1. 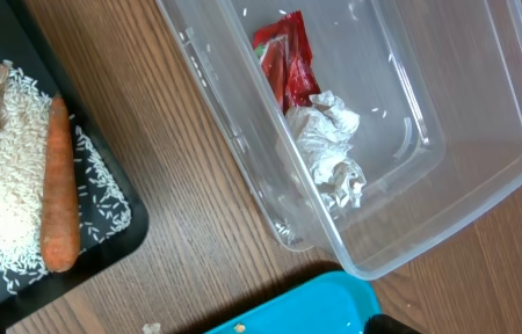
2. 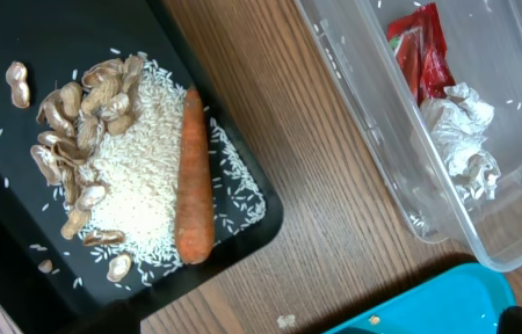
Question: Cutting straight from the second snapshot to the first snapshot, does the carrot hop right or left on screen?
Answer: left

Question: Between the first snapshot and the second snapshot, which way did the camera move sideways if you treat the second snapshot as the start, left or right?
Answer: right

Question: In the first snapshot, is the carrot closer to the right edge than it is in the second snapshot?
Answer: no

